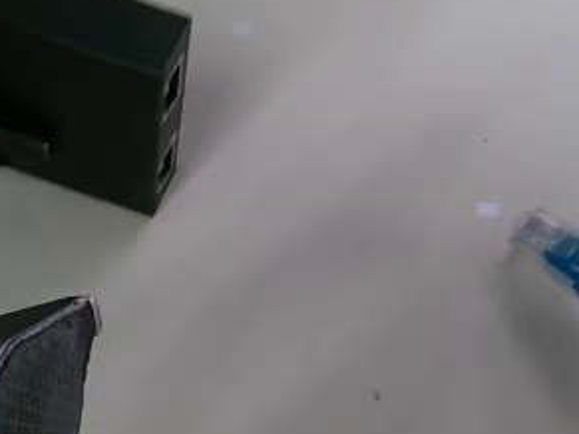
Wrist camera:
The z-distance from the camera to point (84, 212) is 7.8 inches.
Point (14, 317) appears at a camera distance of 3.4 inches.
The depth of point (386, 221) is 7.7 inches.
As the crow flies, point (0, 62) to point (14, 317) is 4.1 inches.
